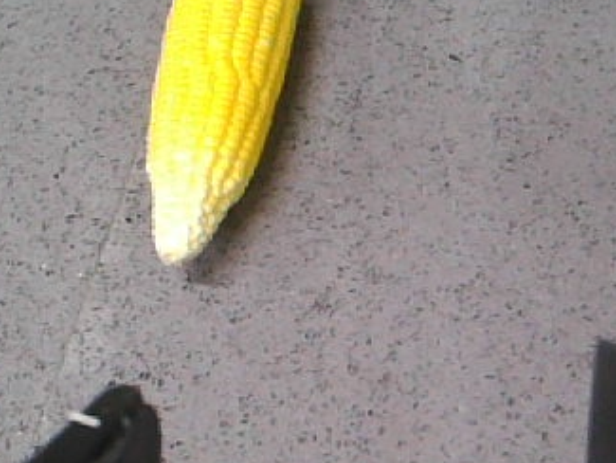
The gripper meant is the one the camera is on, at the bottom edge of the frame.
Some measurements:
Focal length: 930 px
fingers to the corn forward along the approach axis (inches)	10
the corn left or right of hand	left
